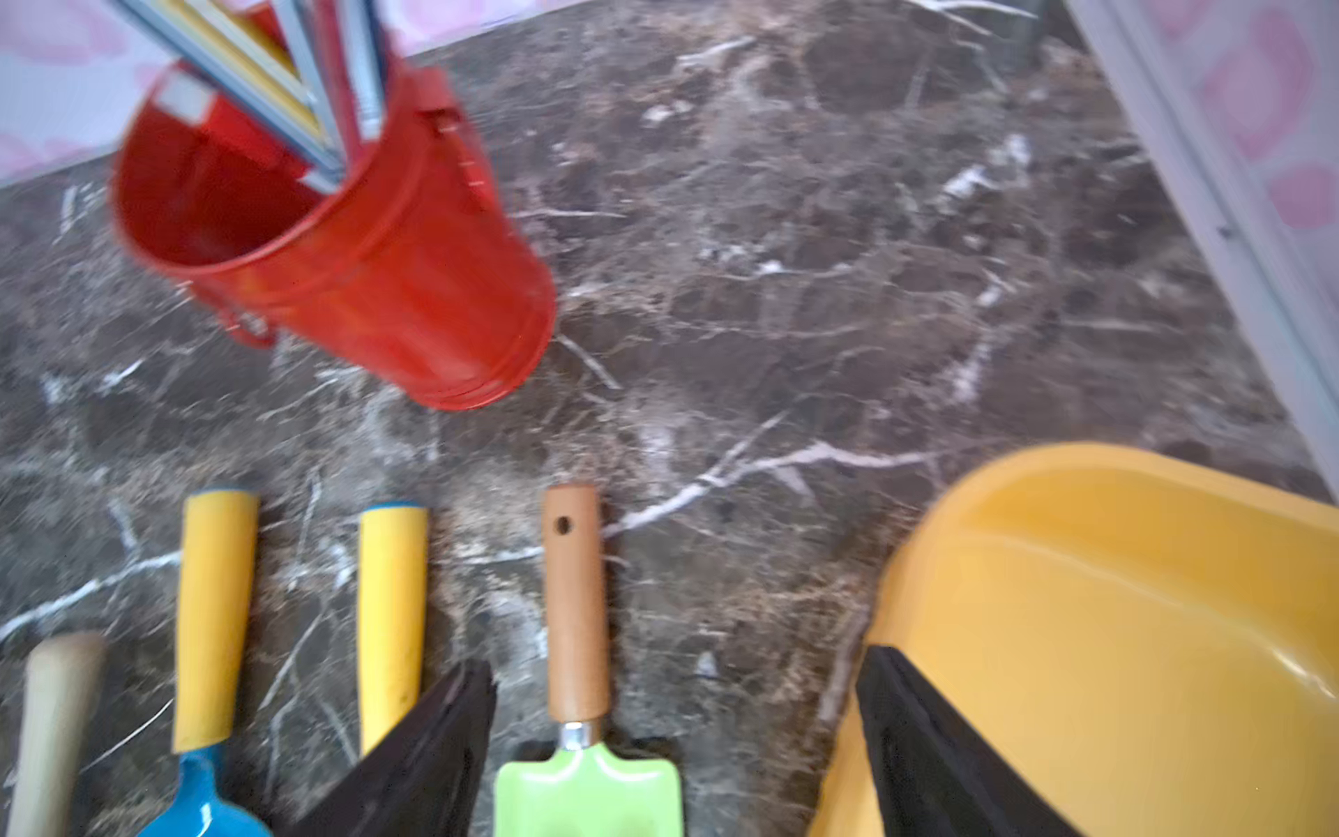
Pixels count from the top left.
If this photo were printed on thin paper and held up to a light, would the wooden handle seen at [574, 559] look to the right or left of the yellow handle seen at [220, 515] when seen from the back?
left
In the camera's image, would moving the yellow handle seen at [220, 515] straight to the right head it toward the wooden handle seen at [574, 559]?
yes
